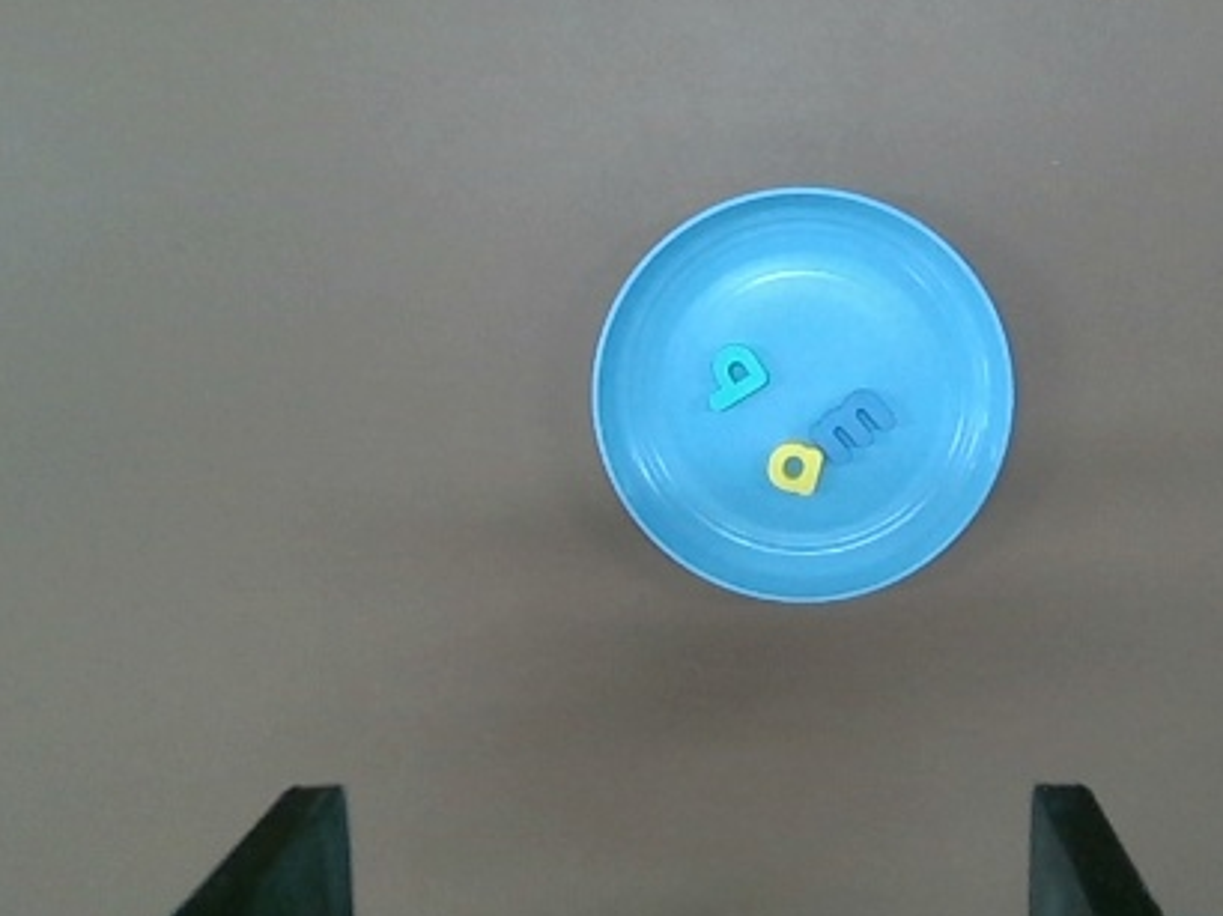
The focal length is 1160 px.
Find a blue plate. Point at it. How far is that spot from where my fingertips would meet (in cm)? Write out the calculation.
Where the fingertips would meet: at (694, 811), depth ≈ 16.4 cm
Blue plate: at (854, 308), depth ≈ 55.8 cm
Ahead = object depth − fingertip depth = 55.8 − 16.4 = 39.4 cm
Right of the fingertips ≈ 5.2 cm
Down from the fingertips ≈ -9.4 cm
Distance = √(ahead² + right² + down²) = √(39.4² + 5.2² + (-9.4)²) = 40.8 cm
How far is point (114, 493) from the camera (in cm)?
58.2
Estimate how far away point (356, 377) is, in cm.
57.2
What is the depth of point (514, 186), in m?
0.558
